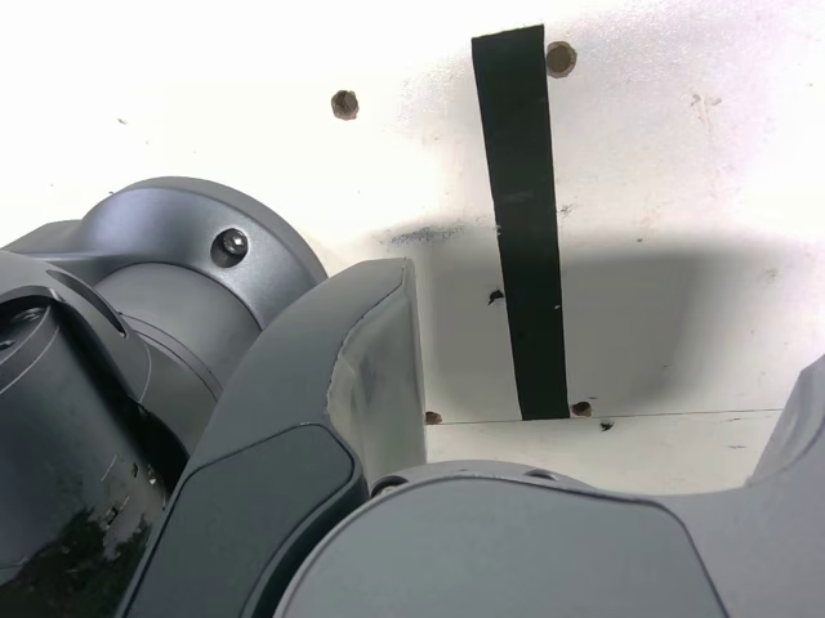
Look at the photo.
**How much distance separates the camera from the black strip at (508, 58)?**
That's 14.2 cm.

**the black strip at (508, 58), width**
It's about 1.9 cm across.

